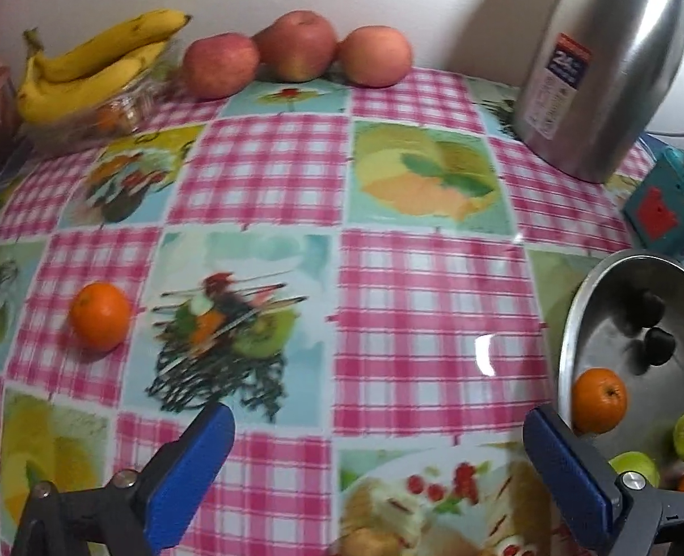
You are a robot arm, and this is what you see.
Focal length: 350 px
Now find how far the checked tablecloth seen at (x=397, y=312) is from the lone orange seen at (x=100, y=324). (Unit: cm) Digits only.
16.7
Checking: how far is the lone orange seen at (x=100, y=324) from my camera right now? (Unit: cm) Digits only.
15.6
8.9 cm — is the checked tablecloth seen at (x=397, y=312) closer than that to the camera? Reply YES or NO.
NO
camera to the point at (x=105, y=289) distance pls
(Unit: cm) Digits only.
16.4
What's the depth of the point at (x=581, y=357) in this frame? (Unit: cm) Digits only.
17.1
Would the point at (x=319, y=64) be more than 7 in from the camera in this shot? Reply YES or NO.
YES
